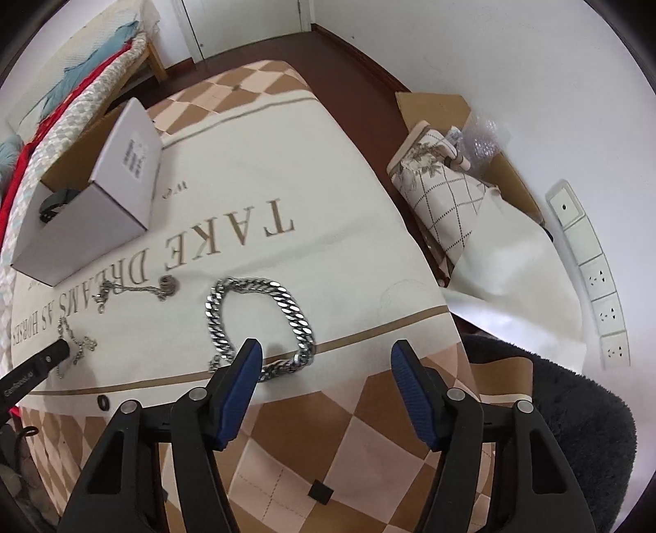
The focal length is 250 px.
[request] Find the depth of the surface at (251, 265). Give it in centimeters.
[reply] Approx. 15.1 centimeters.
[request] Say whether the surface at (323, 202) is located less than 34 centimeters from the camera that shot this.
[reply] Yes.
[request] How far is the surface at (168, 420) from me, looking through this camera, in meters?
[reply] Approx. 0.061 meters.
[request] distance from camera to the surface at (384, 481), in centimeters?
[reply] Approx. 10.6 centimeters.
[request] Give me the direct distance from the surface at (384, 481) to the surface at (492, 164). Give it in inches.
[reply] Approx. 28.1 inches.
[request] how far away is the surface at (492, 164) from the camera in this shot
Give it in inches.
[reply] Approx. 20.3 inches.
